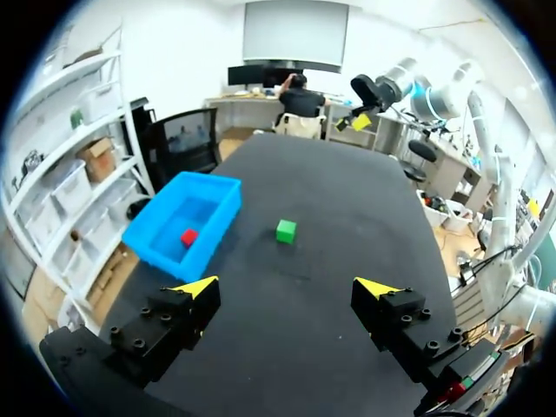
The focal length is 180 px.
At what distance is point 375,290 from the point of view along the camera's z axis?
0.230 feet

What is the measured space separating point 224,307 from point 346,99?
287.1 centimetres

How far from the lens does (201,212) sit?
39.4 cm

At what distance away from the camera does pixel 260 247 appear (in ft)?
1.120

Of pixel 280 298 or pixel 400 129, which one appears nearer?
pixel 280 298

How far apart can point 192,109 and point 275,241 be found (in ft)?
8.486

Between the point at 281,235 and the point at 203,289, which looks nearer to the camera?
the point at 203,289

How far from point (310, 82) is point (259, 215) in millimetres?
3177

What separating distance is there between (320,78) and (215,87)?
176.0 centimetres

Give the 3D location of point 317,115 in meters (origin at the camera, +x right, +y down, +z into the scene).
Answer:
(0.370, -1.142, 1.907)

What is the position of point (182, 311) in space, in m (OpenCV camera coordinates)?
(-0.045, 0.043, 0.062)

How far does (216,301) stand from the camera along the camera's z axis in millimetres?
100

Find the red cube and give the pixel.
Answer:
(188, 236)

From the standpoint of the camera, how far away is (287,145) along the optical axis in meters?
0.726

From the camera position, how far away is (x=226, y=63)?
226.3cm

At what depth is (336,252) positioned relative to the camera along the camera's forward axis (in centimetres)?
34.5

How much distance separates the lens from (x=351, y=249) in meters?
0.350

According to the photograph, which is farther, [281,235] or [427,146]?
[427,146]
